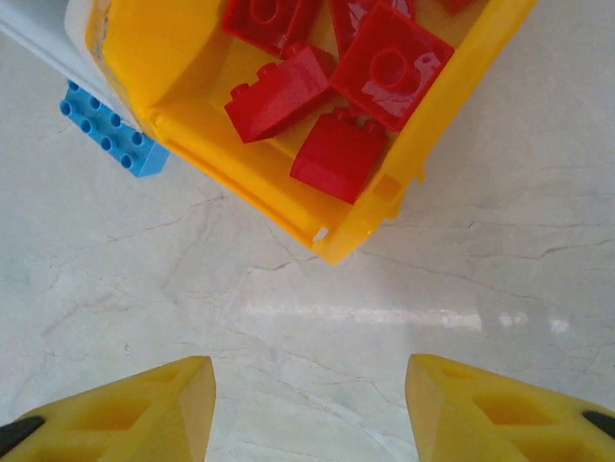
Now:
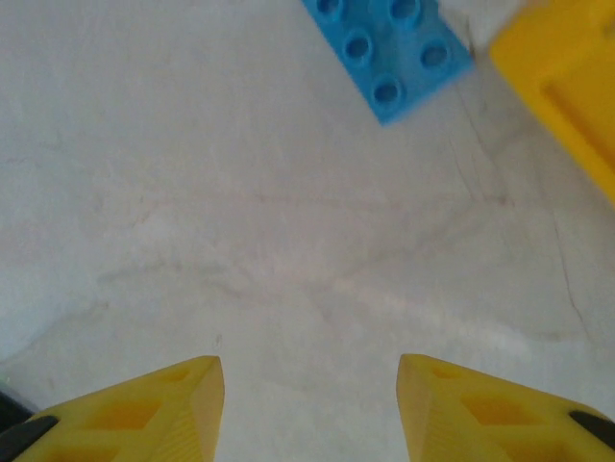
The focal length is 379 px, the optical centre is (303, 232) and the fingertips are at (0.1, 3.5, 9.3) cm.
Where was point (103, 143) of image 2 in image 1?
[17, 237]
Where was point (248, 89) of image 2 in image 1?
[84, 178]
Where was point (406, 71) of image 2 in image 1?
[130, 148]
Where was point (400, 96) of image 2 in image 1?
[132, 161]
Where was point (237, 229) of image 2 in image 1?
[109, 264]
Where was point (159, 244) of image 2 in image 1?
[71, 293]
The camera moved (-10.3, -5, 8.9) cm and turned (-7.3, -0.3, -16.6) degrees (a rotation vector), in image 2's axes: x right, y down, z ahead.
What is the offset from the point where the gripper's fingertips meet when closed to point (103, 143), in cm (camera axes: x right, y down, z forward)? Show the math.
Match in image 1: (17, 237)
Lens distortion: small
Corrected for the turn = (17, 237) rotated by (7.3, 0.3, 16.6) degrees = (32, 106)
Shift in x = 32 - 103 = -71 px
Pixels from centre = 32 - 303 = -271 px
Depth = (focal length * move right - pixels from centre * move ahead) / shift = (379 * (-10.3) - (-271) * 8.9) / (-71) = (-3903.7 - (-2411.9)) / (-71) = -1491.8 / (-71) = 21.0 cm
Right of the camera = (x - centre x) * depth / focal length = (103 - 303) * 21.0 / 379 = -11.1 cm
Down from the camera = (y - centre y) * depth / focal length = (143 - 232) * 21.0 / 379 = -4.9 cm
Offset = (right, down, depth) - fingertips = (-11.1, -4.9, 21.0) - (0.1, 3.5, 9.3) = (-11.2, -8.4, 11.7) cm
Between the fingers? no
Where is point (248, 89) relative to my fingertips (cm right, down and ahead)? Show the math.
Match in image 1: (84, 178)
Lens distortion: small
Corrected for the turn = (84, 178) rotated by (7.3, 0.3, 16.6) degrees = (111, 65)
Shift in x = 111 - 248 = -137 px
Pixels from centre = 111 - 303 = -192 px
Depth = (focal length * move right - pixels from centre * move ahead) / shift = (379 * (-10.3) - (-192) * 8.9) / (-137) = (-3903.7 - (-1708.8)) / (-137) = -2194.9 / (-137) = 16.0 cm
Right of the camera = (x - centre x) * depth / focal length = (248 - 303) * 16.0 / 379 = -2.3 cm
Down from the camera = (y - centre y) * depth / focal length = (89 - 232) * 16.0 / 379 = -6.0 cm
Offset = (right, down, depth) - fingertips = (-2.3, -6.0, 16.0) - (0.1, 3.5, 9.3) = (-2.4, -9.5, 6.7) cm
Between the fingers? no
